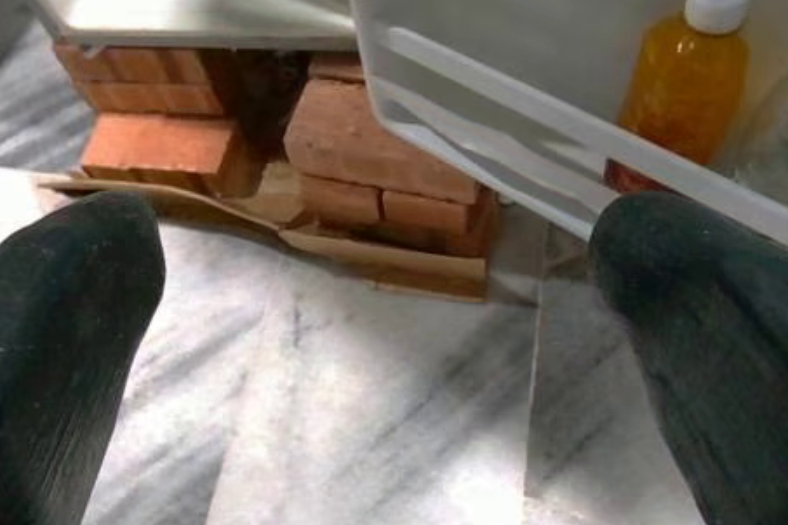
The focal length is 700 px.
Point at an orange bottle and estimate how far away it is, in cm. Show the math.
Location: (682, 79)
Opposite edges: (642, 48), (743, 80)
Size in the image = sqrt((743 - 642)^2 + (80 - 48)^2) = 106 px
True size ≈ 5.6 cm
Distance from the camera = focal length * true size / size in the image = 700 * 5.6 / 106 = 37.0 cm
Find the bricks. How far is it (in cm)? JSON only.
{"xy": [378, 146], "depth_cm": 72.4}
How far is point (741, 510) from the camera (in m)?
0.07
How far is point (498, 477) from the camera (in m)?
0.71
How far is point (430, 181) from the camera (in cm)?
72.6
